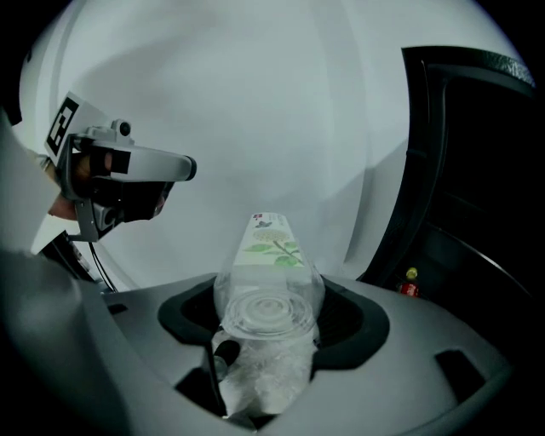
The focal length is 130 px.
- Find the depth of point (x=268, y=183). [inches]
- The camera is 15.9 in from point (x=268, y=183).
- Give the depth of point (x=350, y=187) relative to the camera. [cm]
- Estimated at 43.6 cm.
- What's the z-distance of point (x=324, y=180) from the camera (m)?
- The depth is 0.502 m.
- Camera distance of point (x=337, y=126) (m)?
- It's 0.382 m away.
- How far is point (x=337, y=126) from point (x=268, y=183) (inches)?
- About 13.1 in, straight-line.
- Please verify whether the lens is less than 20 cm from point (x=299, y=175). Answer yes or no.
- no
